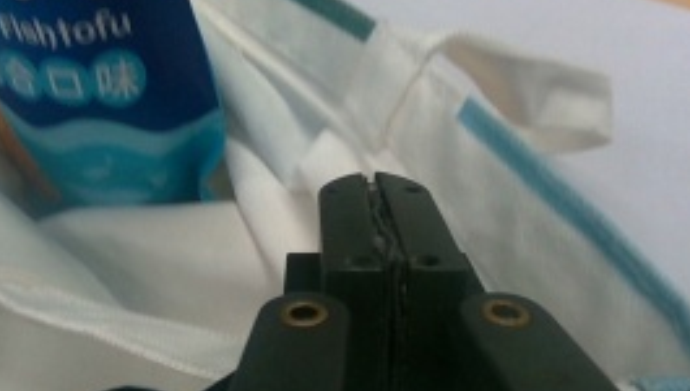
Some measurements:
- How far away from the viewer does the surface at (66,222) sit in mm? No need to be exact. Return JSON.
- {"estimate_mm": 196}
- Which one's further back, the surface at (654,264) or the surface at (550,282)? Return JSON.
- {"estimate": "surface at (654,264)"}
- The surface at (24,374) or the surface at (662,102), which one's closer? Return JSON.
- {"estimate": "surface at (24,374)"}
